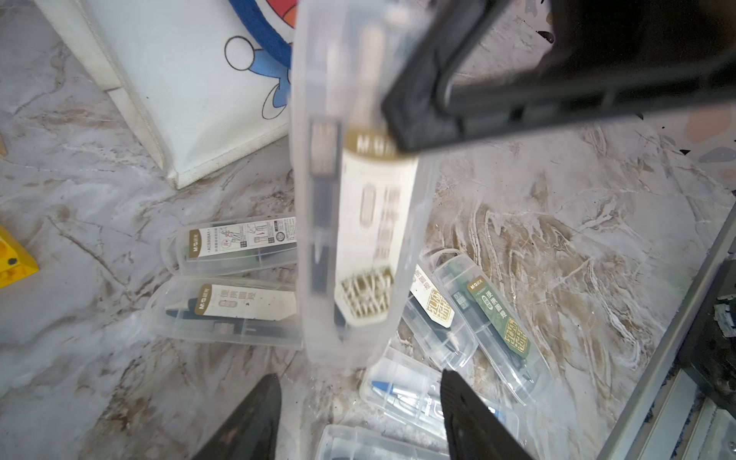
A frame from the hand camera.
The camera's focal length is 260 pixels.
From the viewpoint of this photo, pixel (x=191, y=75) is 0.20 metres away.
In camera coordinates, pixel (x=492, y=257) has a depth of 0.28 metres.
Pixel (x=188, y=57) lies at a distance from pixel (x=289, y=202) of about 0.13 metres.
